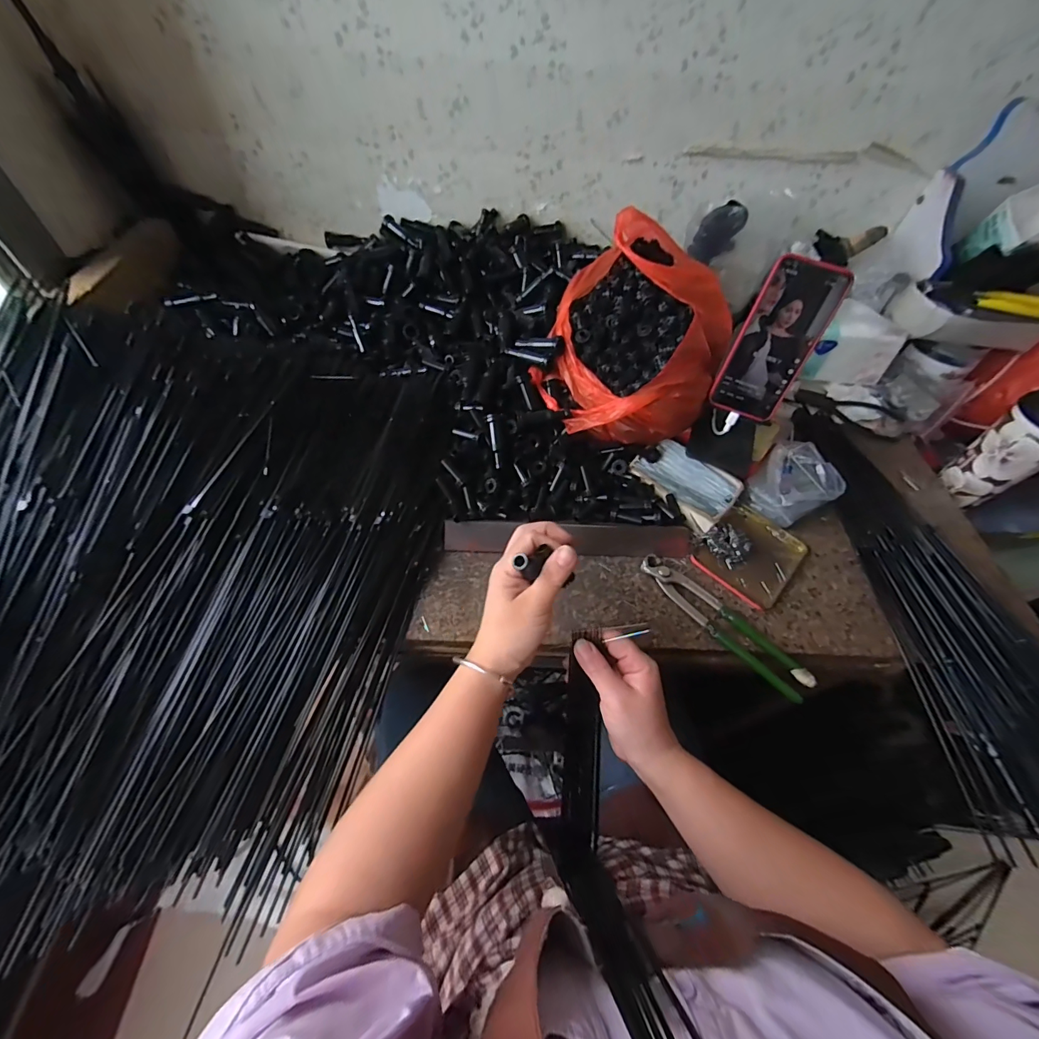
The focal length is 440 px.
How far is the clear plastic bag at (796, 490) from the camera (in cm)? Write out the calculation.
Opposite edges: (752, 510), (817, 449)
Physical size across the view ≈ 11.5 cm
Apparent size = sqrt((817 - 752)^2 + (510 - 449)^2) = 89 px
Depth = focal length * physical size / apparent size = 440 * 11.5 / 89 = 56.9 cm
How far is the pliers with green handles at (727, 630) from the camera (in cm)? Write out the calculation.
Opposite edges: (641, 562), (803, 697)
Physical size across the view ≈ 22.8 cm
Apparent size = sqrt((803 - 641)^2 + (697 - 562)^2) = 211 px
Depth = focal length * physical size / apparent size = 440 * 22.8 / 211 = 47.5 cm
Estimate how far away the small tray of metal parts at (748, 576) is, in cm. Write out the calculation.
Opposite edges: (716, 525), (791, 580)
Physical size across the view ≈ 11.3 cm
Apparent size = sqrt((791 - 716)^2 + (580 - 525)^2) = 93 px
Depth = focal length * physical size / apparent size = 440 * 11.3 / 93 = 53.5 cm
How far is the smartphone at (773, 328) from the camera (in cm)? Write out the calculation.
Opposite edges: (821, 260), (736, 414)
Physical size across the view ≈ 19.6 cm
Apparent size = sqrt((821 - 736)^2 + (414 - 260)^2) = 176 px
Depth = focal length * physical size / apparent size = 440 * 19.6 / 176 = 49.0 cm
